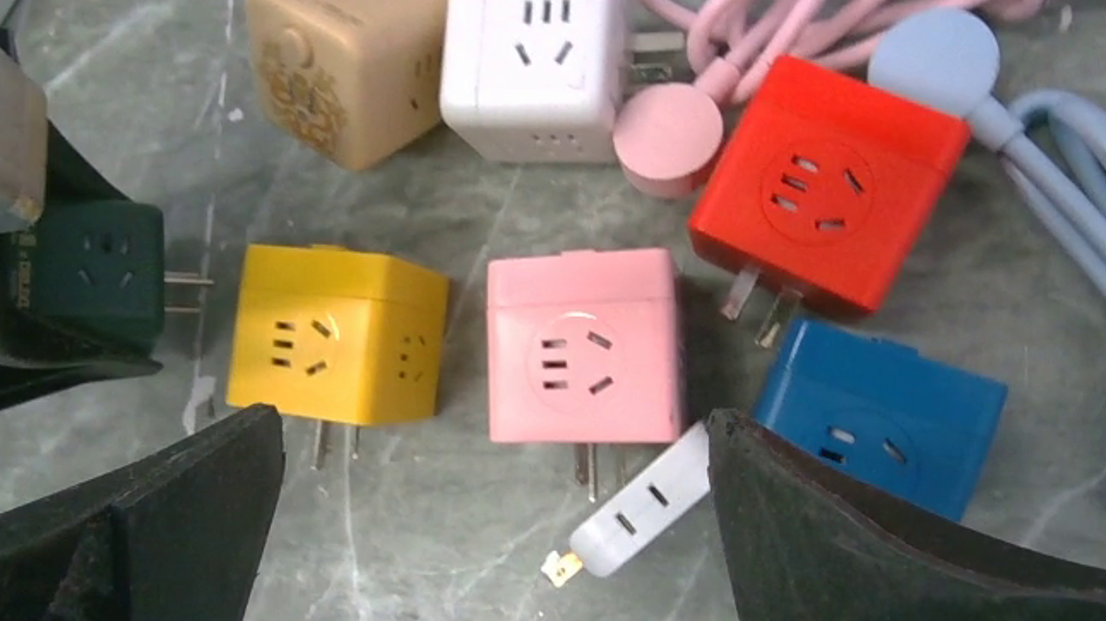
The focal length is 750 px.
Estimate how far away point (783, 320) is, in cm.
24.2
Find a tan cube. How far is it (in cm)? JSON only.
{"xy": [343, 12], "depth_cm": 24.5}
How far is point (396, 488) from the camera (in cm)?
30.7
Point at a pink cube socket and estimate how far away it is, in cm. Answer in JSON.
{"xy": [584, 372], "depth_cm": 22.7}
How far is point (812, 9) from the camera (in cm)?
23.1
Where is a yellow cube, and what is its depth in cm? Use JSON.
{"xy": [343, 308], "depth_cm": 25.2}
